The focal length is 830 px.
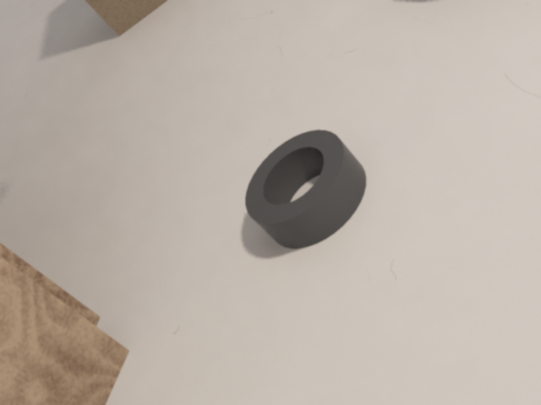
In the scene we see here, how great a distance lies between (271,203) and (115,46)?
31.8 centimetres

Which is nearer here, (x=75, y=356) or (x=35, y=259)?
(x=75, y=356)

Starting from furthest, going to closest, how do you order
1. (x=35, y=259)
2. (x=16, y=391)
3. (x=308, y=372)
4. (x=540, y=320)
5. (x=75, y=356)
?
(x=35, y=259) → (x=75, y=356) → (x=16, y=391) → (x=308, y=372) → (x=540, y=320)

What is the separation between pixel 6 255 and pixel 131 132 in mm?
182

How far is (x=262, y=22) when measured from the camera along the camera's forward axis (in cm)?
51.4

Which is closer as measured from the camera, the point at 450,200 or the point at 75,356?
the point at 450,200

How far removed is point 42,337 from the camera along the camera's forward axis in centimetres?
35.2

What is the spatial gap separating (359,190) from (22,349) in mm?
156

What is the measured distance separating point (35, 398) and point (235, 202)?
5.19 inches

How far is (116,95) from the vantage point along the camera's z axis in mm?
578

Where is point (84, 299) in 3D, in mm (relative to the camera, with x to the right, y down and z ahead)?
(-99, 51, 439)

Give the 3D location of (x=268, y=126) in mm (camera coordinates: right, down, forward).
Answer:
(-1, -40, 435)

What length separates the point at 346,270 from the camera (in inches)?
13.12

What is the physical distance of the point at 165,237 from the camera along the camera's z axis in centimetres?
42.8

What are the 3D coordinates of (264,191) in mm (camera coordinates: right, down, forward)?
(-3, -5, 368)

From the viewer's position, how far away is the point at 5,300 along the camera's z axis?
13.41 inches

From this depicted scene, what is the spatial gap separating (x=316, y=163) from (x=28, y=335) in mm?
146

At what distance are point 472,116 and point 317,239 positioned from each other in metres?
0.083

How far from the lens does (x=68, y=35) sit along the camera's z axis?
721mm

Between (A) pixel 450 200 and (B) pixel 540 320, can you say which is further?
(A) pixel 450 200

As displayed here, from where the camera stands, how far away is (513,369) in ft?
0.855

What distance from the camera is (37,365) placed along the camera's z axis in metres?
0.348

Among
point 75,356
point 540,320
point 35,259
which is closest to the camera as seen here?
point 540,320
